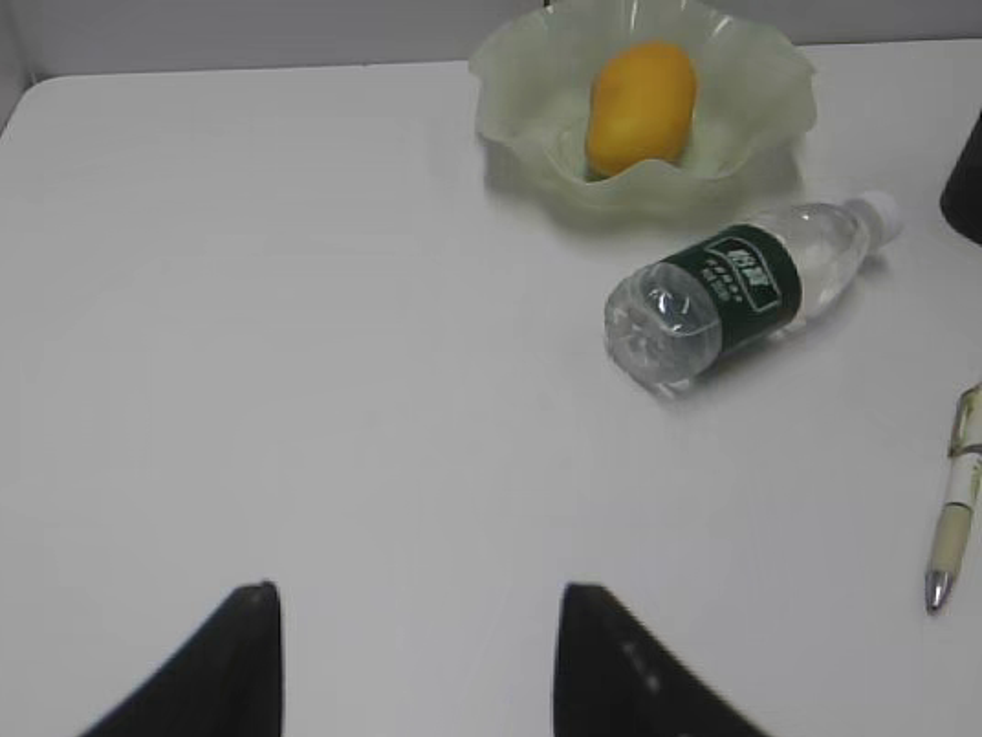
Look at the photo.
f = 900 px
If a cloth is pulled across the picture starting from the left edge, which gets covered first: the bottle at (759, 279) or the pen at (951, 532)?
the bottle
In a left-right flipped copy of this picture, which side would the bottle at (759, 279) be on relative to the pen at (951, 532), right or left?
right
